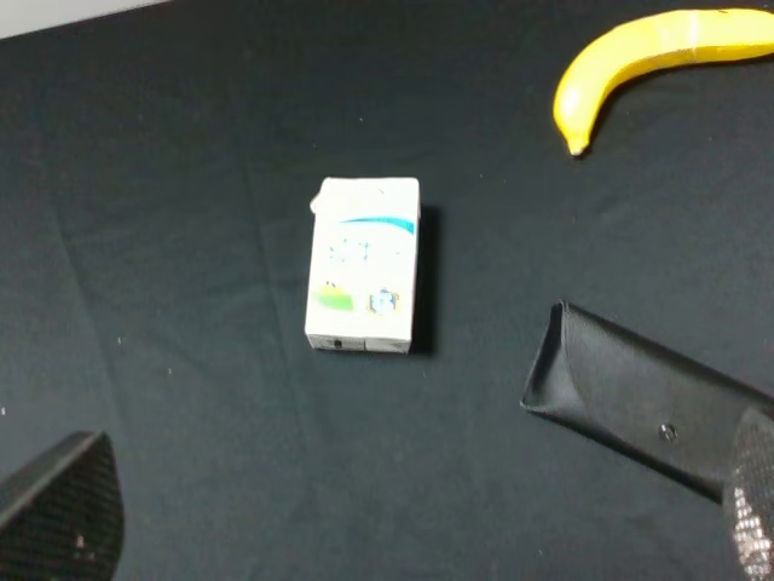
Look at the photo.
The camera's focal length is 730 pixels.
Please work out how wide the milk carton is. 6.7 centimeters
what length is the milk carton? 11.2 centimeters
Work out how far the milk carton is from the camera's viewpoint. 46.2 centimeters
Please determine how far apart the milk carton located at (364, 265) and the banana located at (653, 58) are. 25.9 centimeters
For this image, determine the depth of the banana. 52.6 centimeters
